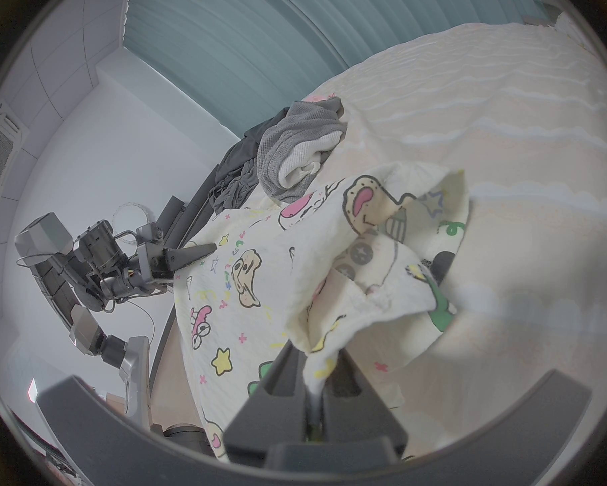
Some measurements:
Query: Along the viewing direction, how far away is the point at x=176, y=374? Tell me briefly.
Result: The distance from the camera to the point at x=176, y=374 is 139.2 centimeters.
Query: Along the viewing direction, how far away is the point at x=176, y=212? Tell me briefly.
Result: The distance from the camera to the point at x=176, y=212 is 171.0 centimeters.
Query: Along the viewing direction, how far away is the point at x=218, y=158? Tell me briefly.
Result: The distance from the camera to the point at x=218, y=158 is 192.5 centimeters.
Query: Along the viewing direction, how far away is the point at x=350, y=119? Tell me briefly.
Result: The distance from the camera to the point at x=350, y=119 is 27.5 centimeters.
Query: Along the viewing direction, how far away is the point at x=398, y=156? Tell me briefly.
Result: The distance from the camera to the point at x=398, y=156 is 14.9 centimeters.
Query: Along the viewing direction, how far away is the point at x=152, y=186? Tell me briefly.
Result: The distance from the camera to the point at x=152, y=186 is 153.5 centimeters.
